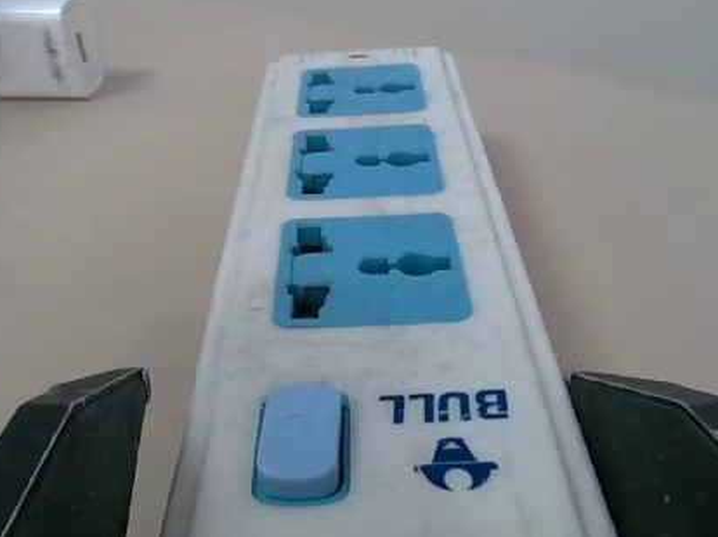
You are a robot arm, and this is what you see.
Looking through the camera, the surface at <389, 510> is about 8.2 cm away.
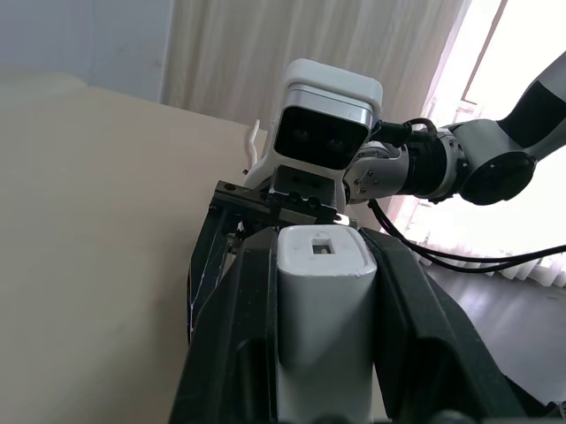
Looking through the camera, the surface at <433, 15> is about 141.7 cm away.
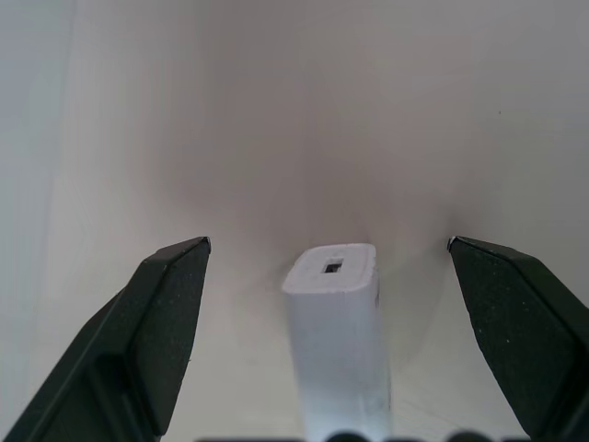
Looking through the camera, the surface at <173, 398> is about 7.4 cm away.
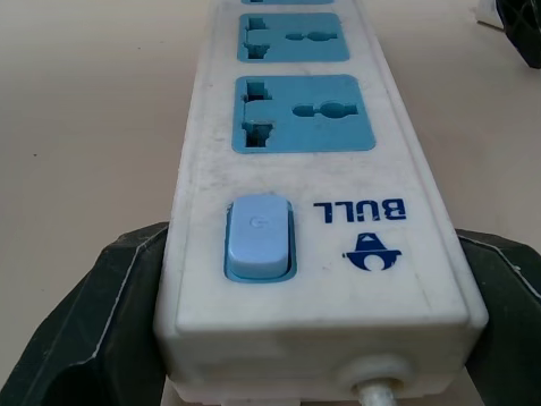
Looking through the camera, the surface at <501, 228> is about 13.5 cm away.
